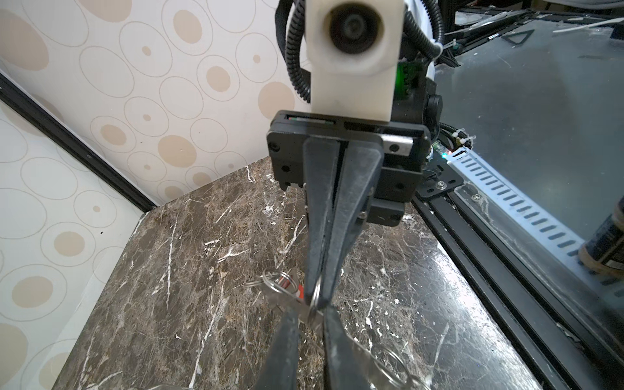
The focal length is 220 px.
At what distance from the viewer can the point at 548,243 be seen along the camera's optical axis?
0.261 meters

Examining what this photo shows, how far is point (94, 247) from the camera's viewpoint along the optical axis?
57.0cm

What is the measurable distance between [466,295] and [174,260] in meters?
0.544

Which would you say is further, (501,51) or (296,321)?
(501,51)

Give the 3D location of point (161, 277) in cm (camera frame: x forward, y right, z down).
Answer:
(47.1, -32.0, 16.6)

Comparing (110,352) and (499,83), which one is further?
(499,83)

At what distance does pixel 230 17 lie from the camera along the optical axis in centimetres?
49.4

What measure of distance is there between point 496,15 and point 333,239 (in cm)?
88.7

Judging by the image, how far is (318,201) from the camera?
112 mm

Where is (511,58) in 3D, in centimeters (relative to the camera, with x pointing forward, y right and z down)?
(50.7, 47.2, -29.8)

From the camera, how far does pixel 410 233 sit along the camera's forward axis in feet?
1.086

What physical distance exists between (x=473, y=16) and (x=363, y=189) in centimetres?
96.5

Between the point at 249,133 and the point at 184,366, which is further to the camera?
the point at 249,133

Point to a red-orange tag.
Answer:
(300, 290)

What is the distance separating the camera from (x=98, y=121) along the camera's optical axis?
0.579 metres

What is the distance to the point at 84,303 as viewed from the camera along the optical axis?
0.510 meters

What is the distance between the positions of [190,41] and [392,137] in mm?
583

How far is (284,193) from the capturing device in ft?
1.639
